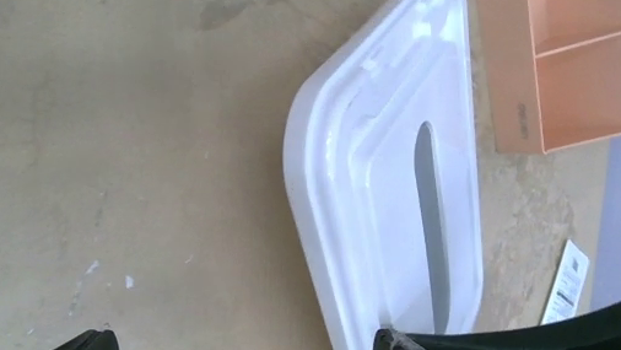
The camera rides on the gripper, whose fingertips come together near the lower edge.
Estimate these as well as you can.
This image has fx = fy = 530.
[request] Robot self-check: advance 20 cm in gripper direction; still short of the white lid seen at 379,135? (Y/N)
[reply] N
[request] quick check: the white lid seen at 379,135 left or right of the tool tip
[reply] right
